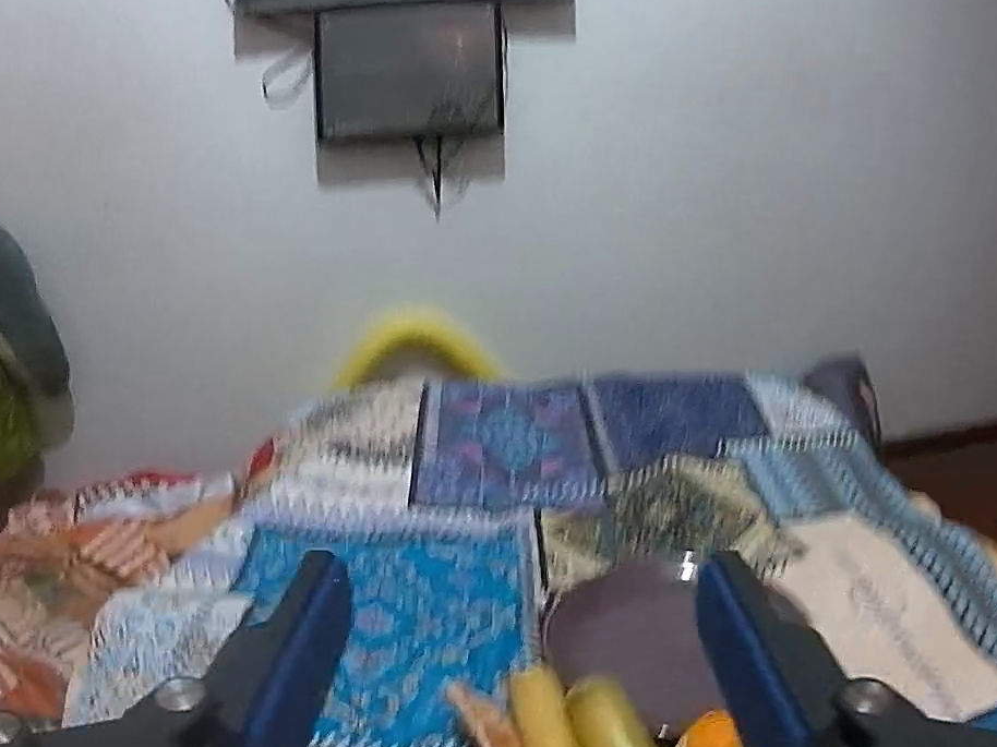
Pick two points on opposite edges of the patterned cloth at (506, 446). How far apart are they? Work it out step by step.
Physical size ≈ 19.6 cm
Edge pixels: (419, 445), (592, 447)
Apparent size = sqrt((592 - 419)^2 + (447 - 445)^2) = 173 px
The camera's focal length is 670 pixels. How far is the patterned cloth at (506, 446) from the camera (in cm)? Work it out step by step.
Depth = focal length * physical size / apparent size = 670 * 19.6 / 173 = 75.9 cm
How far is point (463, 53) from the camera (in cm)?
125.6
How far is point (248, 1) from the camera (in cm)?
114.1
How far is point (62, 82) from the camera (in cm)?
116.1
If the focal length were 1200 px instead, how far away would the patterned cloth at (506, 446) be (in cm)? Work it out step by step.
Depth = focal length * physical size / apparent size = 1200 * 19.6 / 173 = 136.0 cm
